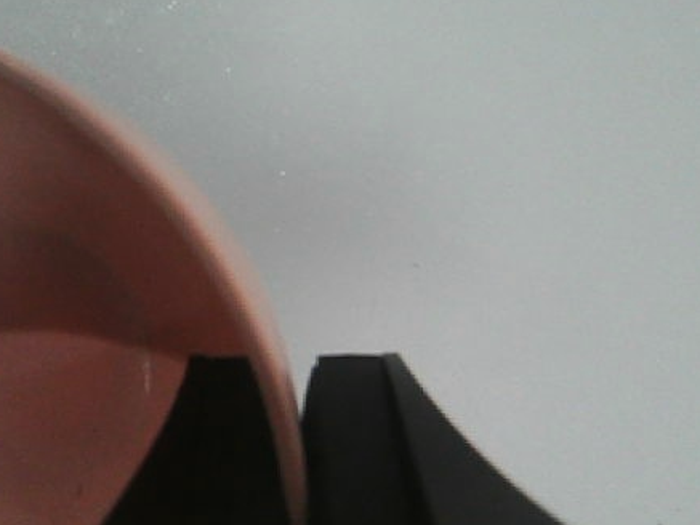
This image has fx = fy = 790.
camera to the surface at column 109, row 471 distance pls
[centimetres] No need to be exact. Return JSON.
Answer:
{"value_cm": 16}
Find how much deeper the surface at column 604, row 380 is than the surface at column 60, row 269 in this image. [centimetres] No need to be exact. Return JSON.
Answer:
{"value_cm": 10}
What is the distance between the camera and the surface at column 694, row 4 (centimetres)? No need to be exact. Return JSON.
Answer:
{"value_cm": 27}
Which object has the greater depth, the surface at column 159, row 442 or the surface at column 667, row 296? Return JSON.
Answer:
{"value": "surface at column 667, row 296"}
